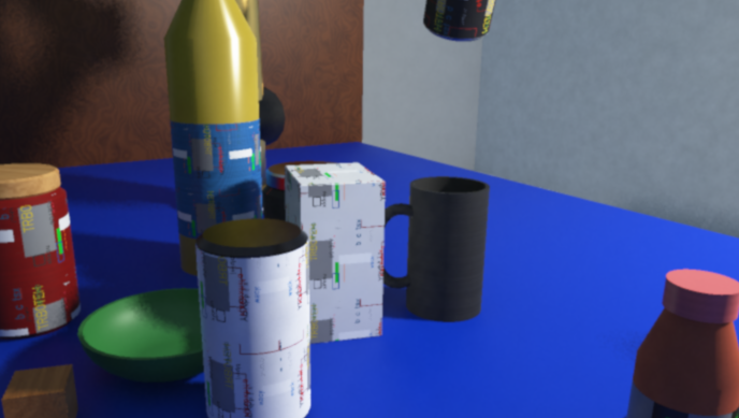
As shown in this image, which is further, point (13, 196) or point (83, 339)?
point (13, 196)

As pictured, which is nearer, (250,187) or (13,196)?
(13,196)

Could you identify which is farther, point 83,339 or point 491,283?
point 491,283

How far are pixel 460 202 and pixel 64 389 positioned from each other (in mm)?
313

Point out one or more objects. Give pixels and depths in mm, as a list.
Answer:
- mug [444,247]: 516 mm
- bottle [685,385]: 266 mm
- bowl [147,335]: 483 mm

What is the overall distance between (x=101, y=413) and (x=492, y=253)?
1.496ft

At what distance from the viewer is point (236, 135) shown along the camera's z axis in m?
0.598

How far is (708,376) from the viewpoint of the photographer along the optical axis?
26.3 cm

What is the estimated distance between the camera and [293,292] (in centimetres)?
35.5

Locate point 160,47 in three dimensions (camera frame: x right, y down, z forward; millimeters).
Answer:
(-405, -312, 1203)

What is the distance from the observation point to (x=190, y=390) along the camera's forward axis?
0.420m

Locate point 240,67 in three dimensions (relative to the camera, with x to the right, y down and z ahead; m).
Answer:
(-0.122, -0.134, 0.586)

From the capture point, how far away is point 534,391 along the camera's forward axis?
0.427m

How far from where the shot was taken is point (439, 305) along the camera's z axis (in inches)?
20.84

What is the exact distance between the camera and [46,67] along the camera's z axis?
110.3 centimetres

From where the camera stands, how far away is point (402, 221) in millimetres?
832

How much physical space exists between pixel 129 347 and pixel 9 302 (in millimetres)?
102

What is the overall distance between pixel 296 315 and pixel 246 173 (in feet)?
0.928
